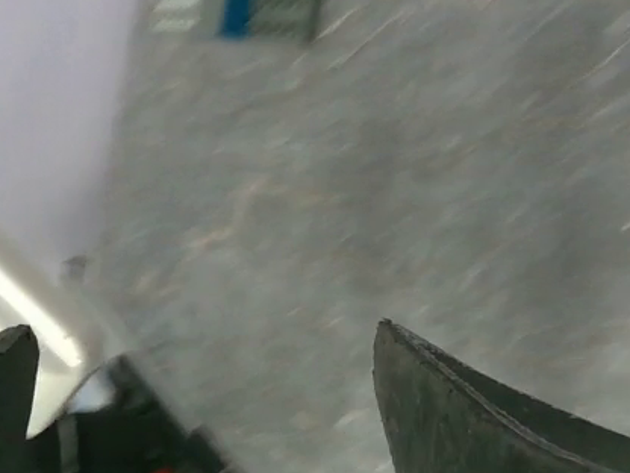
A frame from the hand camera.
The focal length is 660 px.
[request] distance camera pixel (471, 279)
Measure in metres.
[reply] 0.285 metres, roughly.
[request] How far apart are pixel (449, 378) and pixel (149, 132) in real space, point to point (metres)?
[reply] Roughly 0.500 metres.
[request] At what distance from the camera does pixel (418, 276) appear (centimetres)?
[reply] Roughly 30.8 centimetres from the viewpoint.
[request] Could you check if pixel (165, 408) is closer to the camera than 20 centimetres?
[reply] no
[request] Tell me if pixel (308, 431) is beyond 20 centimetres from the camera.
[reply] yes
